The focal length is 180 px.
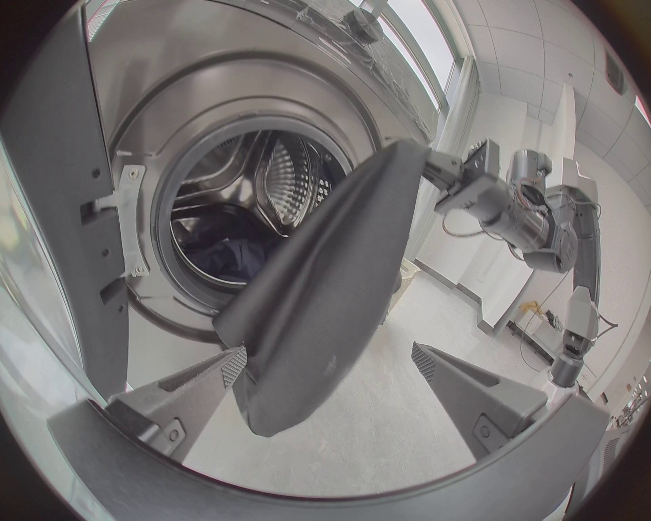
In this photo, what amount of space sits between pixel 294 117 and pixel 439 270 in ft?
8.381

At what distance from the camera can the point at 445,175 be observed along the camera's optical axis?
0.148 meters

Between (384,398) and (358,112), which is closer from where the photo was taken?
(358,112)

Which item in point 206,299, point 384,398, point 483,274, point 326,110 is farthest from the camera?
point 483,274

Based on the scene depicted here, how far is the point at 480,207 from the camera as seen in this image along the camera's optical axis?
0.144m

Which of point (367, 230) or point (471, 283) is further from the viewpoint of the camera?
point (471, 283)

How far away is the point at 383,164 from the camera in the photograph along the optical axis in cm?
15.0

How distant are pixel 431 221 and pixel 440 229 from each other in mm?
193

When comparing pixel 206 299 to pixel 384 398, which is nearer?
pixel 206 299

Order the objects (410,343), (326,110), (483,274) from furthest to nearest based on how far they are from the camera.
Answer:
(483,274), (410,343), (326,110)

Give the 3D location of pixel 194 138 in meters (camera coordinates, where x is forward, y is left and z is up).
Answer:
(0.126, 0.129, 0.119)

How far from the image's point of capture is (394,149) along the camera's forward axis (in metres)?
0.149

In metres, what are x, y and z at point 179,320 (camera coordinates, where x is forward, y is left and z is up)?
(0.216, 0.226, -0.093)

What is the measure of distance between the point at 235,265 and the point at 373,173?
13.05 inches

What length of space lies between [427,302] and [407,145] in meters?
1.581

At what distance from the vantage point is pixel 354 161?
25.8cm

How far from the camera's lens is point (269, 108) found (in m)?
0.151

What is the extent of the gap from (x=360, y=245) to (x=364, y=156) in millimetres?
203

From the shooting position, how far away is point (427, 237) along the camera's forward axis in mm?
2217

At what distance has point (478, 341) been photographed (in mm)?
1073

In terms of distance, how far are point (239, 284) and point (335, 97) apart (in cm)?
36.2

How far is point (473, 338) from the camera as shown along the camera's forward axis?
3.610 feet

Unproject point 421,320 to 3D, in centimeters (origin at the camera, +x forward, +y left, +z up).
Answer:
(110.6, -67.9, -42.2)
